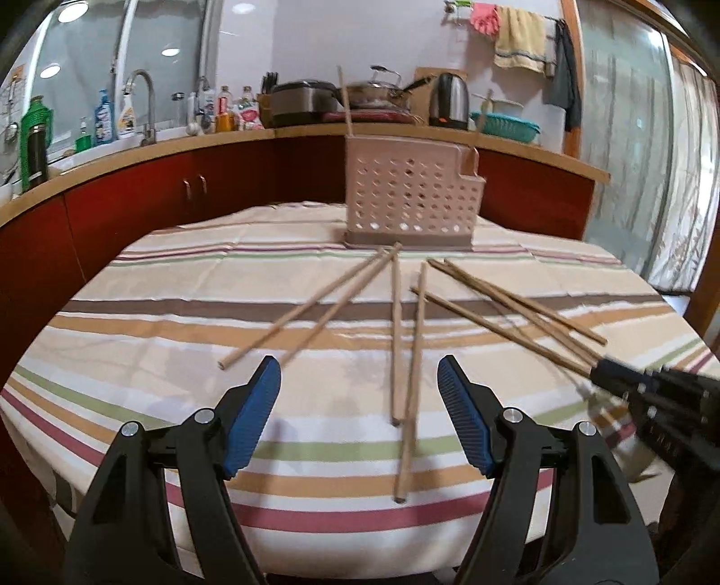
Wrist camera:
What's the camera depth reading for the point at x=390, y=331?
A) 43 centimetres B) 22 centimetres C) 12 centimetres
B
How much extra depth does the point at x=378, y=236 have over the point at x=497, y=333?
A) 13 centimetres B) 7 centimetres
A
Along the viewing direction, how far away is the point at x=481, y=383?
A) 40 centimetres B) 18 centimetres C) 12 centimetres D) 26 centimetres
B
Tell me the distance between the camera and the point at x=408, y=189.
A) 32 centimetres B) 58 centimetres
A
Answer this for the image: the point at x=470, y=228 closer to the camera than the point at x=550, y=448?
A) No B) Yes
A
